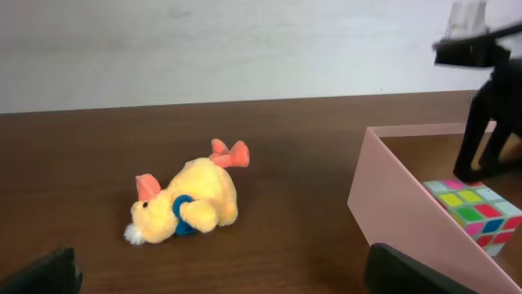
Quick check: fingertips to the yellow plush duck, along the approach axis, how far in centimeters? Digits only. 17.2
Before grasping the yellow plush duck, should you move the gripper right? no
How much distance separates the camera from the colour cube in centimeters? Digits only. 24.5
Before grasping the colour cube, does the gripper need to go left? no
